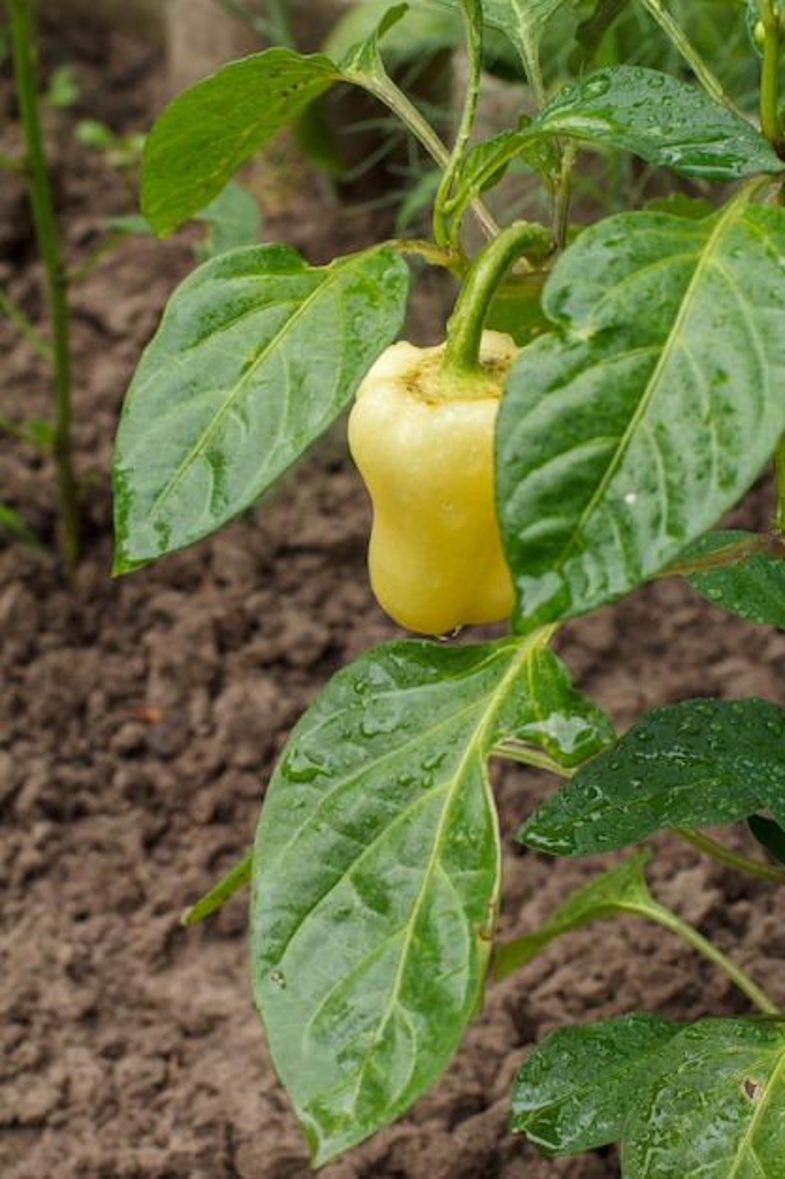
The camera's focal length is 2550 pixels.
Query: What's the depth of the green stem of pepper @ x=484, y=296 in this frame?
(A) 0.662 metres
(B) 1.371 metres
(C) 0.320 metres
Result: (A)
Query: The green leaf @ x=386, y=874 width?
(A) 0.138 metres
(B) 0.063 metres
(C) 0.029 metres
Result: (B)
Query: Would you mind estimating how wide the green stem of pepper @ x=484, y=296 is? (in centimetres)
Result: 0.8 centimetres.
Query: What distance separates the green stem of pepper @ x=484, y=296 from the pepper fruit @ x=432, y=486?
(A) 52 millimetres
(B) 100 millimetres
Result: (A)
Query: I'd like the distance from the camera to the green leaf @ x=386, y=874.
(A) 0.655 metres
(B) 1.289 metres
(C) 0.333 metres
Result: (A)
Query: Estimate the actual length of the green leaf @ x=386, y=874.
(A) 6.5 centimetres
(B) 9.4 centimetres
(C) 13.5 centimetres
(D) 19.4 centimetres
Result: (C)
